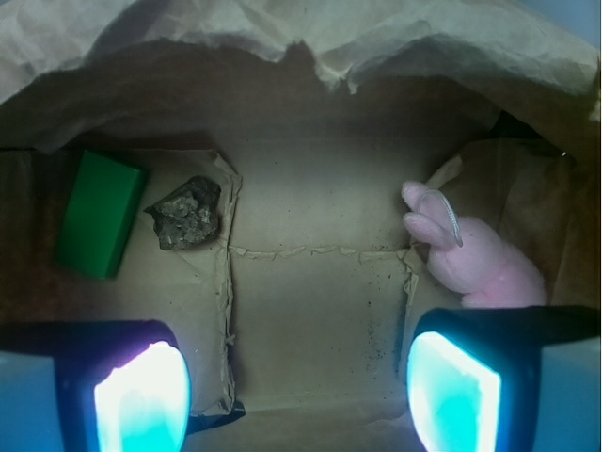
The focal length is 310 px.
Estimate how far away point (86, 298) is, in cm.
17.8
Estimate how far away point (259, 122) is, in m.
0.169
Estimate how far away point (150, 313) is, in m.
0.179
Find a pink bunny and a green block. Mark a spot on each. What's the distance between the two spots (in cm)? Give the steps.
Pink bunny: at (473, 263), depth ~ 13.1 cm
Green block: at (109, 185), depth ~ 16.3 cm
Gap across the image ~ 18.0 cm
Depth gap = 16.3 - 13.1 = 3.2 cm
Distance = sqrt(gap across the image**2 + depth gap**2) = sqrt(18.0**2 + 3.2**2) = 18.3 cm
